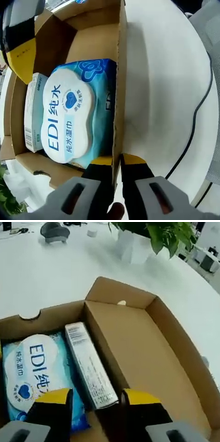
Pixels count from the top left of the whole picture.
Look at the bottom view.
Input: Planning a pinch grasp on the slim white carton at (x=88, y=363): how wide is it? Round it. Spell it out.
Output: one inch
Input: If I'm looking through this camera, how far away is the white round table at (x=41, y=268)? Round it. Spell it out.
Output: fifteen inches
Input: What's the 3D distance the white round table at (x=41, y=268) to the slim white carton at (x=88, y=363)? Round it. Spell it out.
Output: fourteen inches
Input: Find the depth of the slim white carton at (x=88, y=363). Round it. Spell it out.
Output: six inches
